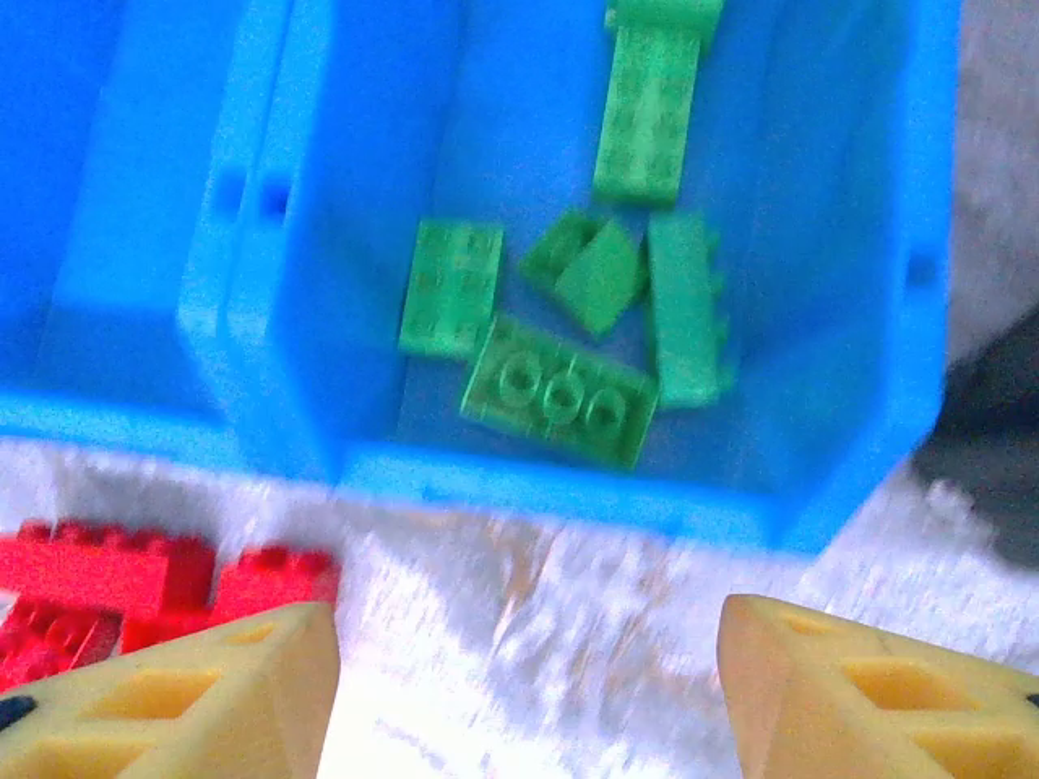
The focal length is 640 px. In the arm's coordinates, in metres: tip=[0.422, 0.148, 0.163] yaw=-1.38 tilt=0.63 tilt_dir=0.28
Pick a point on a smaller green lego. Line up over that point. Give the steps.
Smaller green lego: at (448, 307)
Where the gripper would land: (555, 557)
Error right in the picture ~ -0.034 m
Error up in the picture ~ 0.089 m
Picture right, in the arm's axes = (cos(yaw), sin(yaw)) = (cos(-1.38), sin(-1.38)) = (0.190, -0.982)
Picture up, in the arm's axes = (-sin(yaw), cos(yaw)) = (0.982, 0.190)
Move = error right * picture right + error up * picture up = -0.034 * (0.190, -0.982) + 0.089 * (0.982, 0.190) = (0.081, 0.050) m
Goal = tip + move = (0.422, 0.148) + (0.081, 0.050) = (0.503, 0.198) m
Length of the move = sqrt(0.081**2 + 0.050**2) = 0.095 m
Lined up already (within 0.02 m)? 0.095 >= 0.02, so no
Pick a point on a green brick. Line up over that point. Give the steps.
Green brick: at (690, 333)
Where the gripper would land: (555, 557)
Error right in the picture ~ 0.048 m
Error up in the picture ~ 0.072 m
Picture right, in the arm's axes = (cos(yaw), sin(yaw)) = (cos(-1.38), sin(-1.38)) = (0.190, -0.982)
Picture up, in the arm's axes = (-sin(yaw), cos(yaw)) = (0.982, 0.190)
Move = error right * picture right + error up * picture up = 0.048 * (0.190, -0.982) + 0.072 * (0.982, 0.190) = (0.080, -0.033) m
Goal = tip + move = (0.422, 0.148) + (0.080, -0.033) = (0.502, 0.115) m
Length of the move = sqrt(0.080**2 + (-0.033)**2) = 0.087 m
Lined up already (within 0.02 m)? 0.087 >= 0.02, so no
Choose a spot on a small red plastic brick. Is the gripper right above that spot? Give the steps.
Small red plastic brick: at (77, 567)
Where the gripper would land: (555, 557)
Error right in the picture ~ -0.163 m
Error up in the picture ~ 0.001 m
Picture right, in the arm's axes = (cos(yaw), sin(yaw)) = (cos(-1.38), sin(-1.38)) = (0.190, -0.982)
Picture up, in the arm's axes = (-sin(yaw), cos(yaw)) = (0.982, 0.190)
Move = error right * picture right + error up * picture up = -0.163 * (0.190, -0.982) + 0.001 * (0.982, 0.190) = (-0.030, 0.160) m
Goal = tip + move = (0.422, 0.148) + (-0.030, 0.160) = (0.392, 0.308) m
Length of the move = sqrt((-0.030)**2 + 0.160**2) = 0.163 m
Lined up (within 0.02 m)? 0.163 >= 0.02, so no
